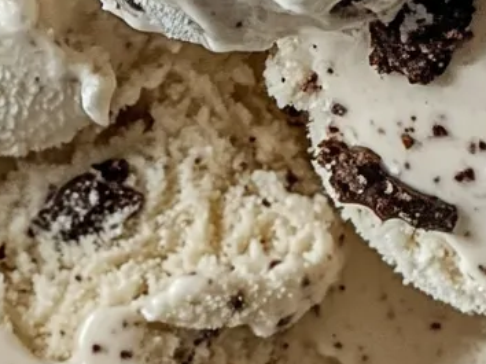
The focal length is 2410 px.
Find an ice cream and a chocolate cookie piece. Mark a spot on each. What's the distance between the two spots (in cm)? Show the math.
Ice cream: pixel (190, 147), depth: about 28.0 cm
Chocolate cookie piece: pixel (379, 188), depth: about 26.7 cm
Offset across the image: about 2.2 cm
Depth offset = 28.0 - 26.7 = 1.3 cm
Total distance = sqrt(offset across the image^2 + depth offset^2) = sqrt(2.2^2 + 1.3^2) = 2.6 cm
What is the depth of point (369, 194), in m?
0.267
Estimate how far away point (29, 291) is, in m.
0.281
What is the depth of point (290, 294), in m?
0.275
